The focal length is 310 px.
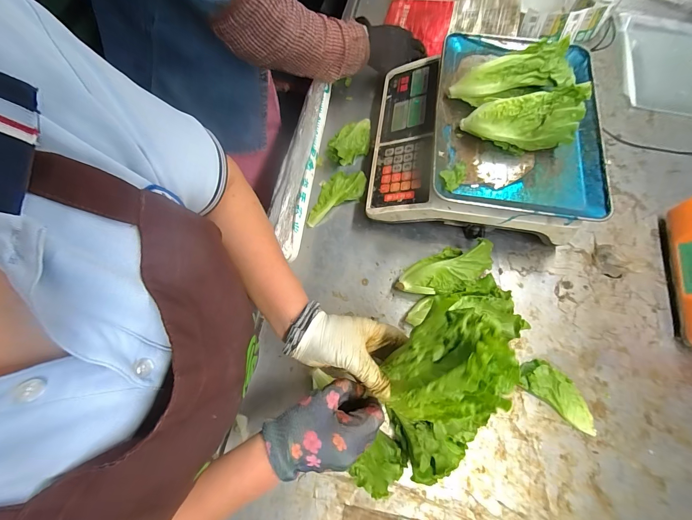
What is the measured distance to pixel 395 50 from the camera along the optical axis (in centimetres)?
57.9

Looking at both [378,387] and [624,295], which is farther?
[624,295]

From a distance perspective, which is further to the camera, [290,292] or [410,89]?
[410,89]

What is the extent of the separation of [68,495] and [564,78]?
667 mm

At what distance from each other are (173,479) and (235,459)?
69 millimetres

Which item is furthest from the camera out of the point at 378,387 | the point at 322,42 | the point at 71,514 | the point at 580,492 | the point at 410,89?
the point at 410,89

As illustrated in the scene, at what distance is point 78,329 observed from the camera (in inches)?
6.65

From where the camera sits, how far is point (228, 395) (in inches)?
9.74

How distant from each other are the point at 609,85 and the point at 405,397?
0.754 meters

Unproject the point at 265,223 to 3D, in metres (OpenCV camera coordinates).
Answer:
(-0.097, -0.044, 0.376)

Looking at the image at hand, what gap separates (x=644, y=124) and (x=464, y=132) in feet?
1.364

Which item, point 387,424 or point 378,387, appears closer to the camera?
point 378,387

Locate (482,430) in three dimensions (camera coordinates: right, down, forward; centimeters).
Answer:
(18.6, 23.2, 42.4)

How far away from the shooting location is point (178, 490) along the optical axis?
24.8 centimetres

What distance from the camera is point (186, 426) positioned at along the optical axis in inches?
9.02

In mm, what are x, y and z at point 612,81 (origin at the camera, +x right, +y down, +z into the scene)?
(537, -359, 629)

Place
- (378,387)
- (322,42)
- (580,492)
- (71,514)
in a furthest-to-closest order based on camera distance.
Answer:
(322,42) > (580,492) > (378,387) > (71,514)

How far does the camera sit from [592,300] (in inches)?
18.98

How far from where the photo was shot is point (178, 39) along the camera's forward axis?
18.51 inches

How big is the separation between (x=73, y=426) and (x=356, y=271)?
0.376 metres

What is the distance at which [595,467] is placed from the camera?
16.14 inches

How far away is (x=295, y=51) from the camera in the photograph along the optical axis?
18.05 inches

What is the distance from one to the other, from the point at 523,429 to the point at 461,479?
0.356 feet
